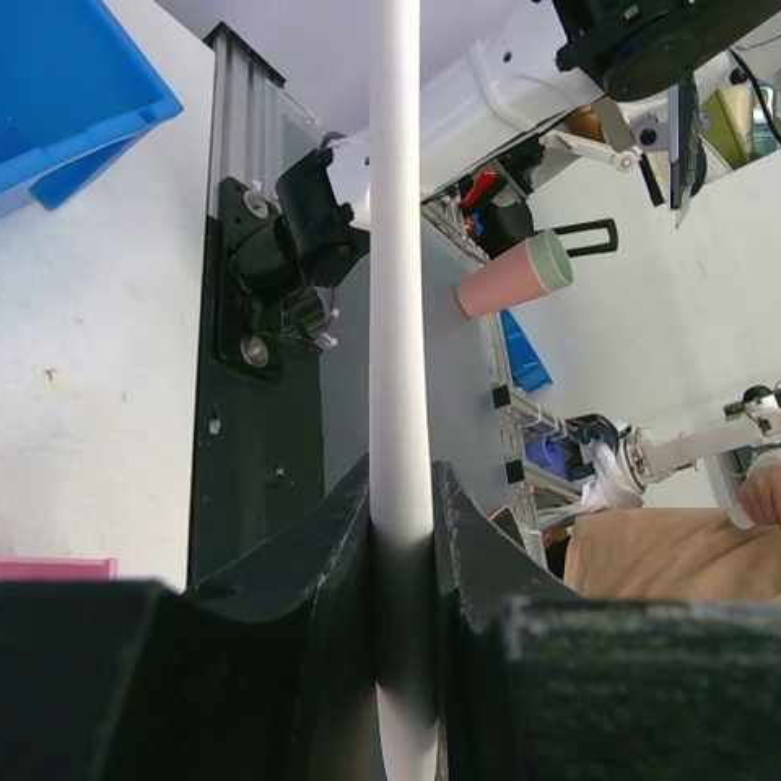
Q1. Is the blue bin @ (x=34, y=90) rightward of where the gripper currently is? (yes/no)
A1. No

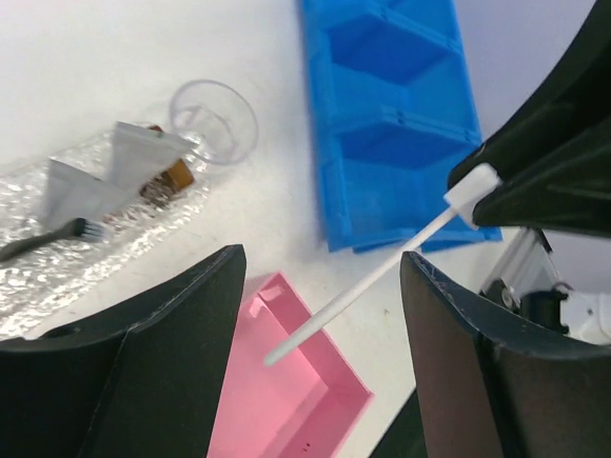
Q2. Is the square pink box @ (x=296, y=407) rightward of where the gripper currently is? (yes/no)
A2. No

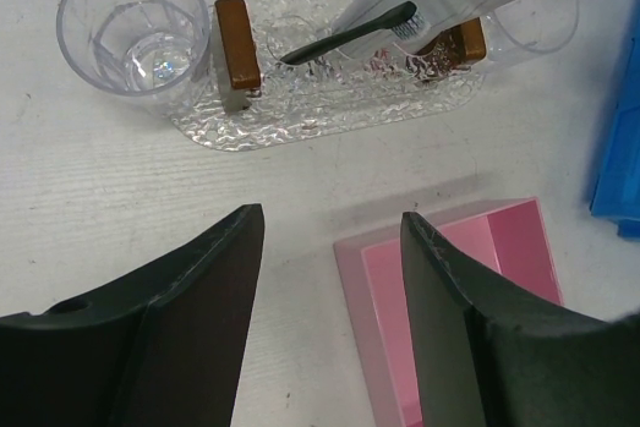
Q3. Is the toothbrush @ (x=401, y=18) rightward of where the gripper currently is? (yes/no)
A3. Yes

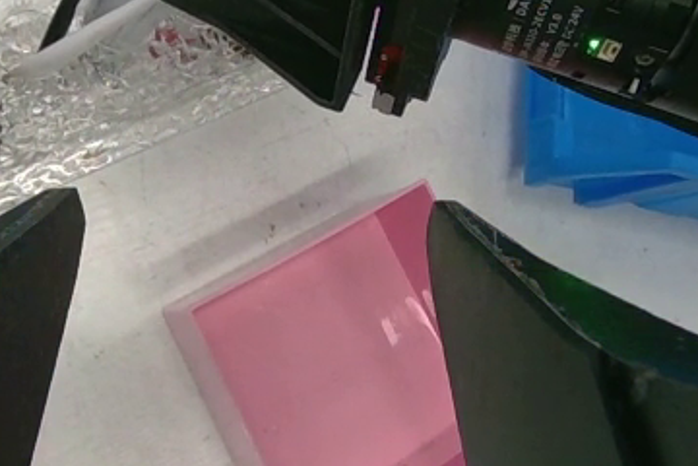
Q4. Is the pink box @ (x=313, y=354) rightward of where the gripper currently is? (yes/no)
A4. Yes

